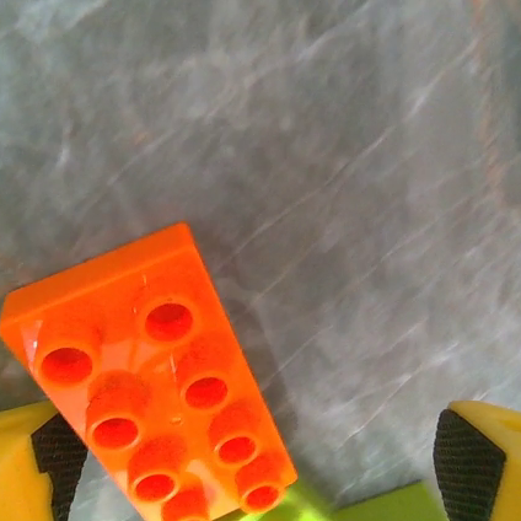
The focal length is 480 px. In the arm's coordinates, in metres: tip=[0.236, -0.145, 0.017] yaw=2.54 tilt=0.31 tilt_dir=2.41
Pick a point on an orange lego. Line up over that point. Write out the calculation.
Orange lego: pixel (124, 336)
Spot straight below the gripper: (259, 423)
Offset right in the image ≈ -0.021 m
Offset up in the image ≈ 0.028 m
Image right, in the arm's axes = (cos(yaw), sin(yaw)) = (cos(2.54), sin(2.54)) = (-0.824, 0.566)
Image up, in the arm's axes = (-sin(yaw), cos(yaw)) = (-0.566, -0.824)
Move = offset right · image right + offset up · image up = -0.021 · (-0.824, 0.566) + 0.028 · (-0.566, -0.824) = (0.001, -0.035) m
Target = tip + move = (0.236, -0.145) + (0.001, -0.035) = (0.237, -0.180) m
Length of the move = √(0.001² + (-0.035)²) = 0.035 m
Already lined up (within 0.02 m)? 0.035 ≥ 0.02, so no
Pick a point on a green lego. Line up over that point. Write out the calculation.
Green lego: pixel (404, 513)
Spot straight below the gripper: (259, 423)
Offset right in the image ≈ 0.039 m
Offset up in the image ≈ -0.048 m
Image right, in the arm's axes = (cos(yaw), sin(yaw)) = (cos(2.54), sin(2.54)) = (-0.824, 0.566)
Image up, in the arm's axes = (-sin(yaw), cos(yaw)) = (-0.566, -0.824)
Move = offset right · image right + offset up · image up = 0.039 · (-0.824, 0.566) + (-0.048) · (-0.566, -0.824) = (-0.005, 0.062) m
Target = tip + move = (0.236, -0.145) + (-0.005, 0.062) = (0.231, -0.083) m
Length of the move = √((-0.005)² + 0.062²) = 0.062 m
Already lined up (within 0.02 m)? 0.062 ≥ 0.02, so no
